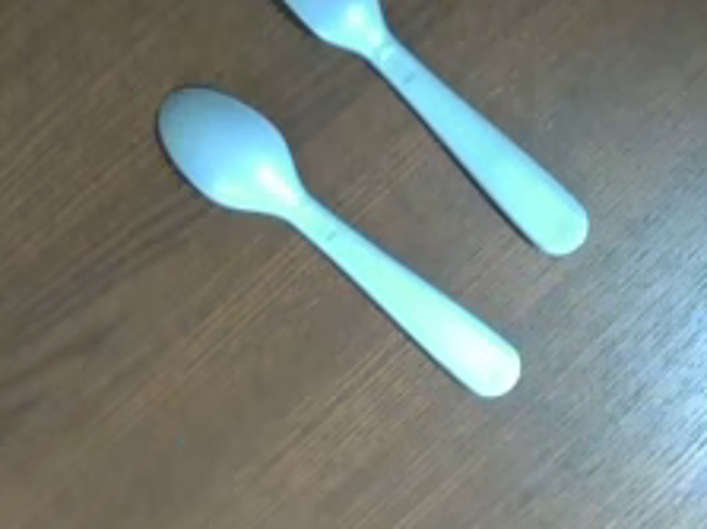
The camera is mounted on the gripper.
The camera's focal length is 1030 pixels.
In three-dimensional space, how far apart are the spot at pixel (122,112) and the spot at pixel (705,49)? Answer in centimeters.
Around 21.2 centimeters.
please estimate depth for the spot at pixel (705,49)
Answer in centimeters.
I'd estimate 37.1 centimeters.
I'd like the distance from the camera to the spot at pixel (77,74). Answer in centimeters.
Estimated at 35.3 centimeters.
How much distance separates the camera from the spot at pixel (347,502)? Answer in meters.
Its depth is about 0.387 meters.
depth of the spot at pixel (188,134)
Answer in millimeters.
355 millimeters.
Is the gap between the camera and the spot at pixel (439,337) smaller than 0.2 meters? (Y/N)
N
